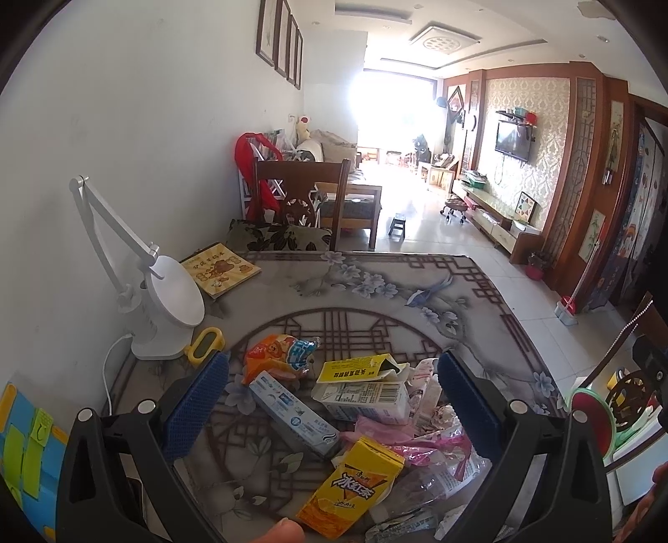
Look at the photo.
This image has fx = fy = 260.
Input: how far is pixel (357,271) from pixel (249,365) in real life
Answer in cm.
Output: A straight line from pixel (249,365) to pixel (357,271) would be 37.5cm long.
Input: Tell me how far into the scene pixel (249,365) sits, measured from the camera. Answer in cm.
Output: The distance between the lens and pixel (249,365) is 38.6cm.
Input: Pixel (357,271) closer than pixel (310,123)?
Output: Yep.
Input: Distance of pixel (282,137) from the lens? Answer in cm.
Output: The distance between the lens and pixel (282,137) is 155.6cm.
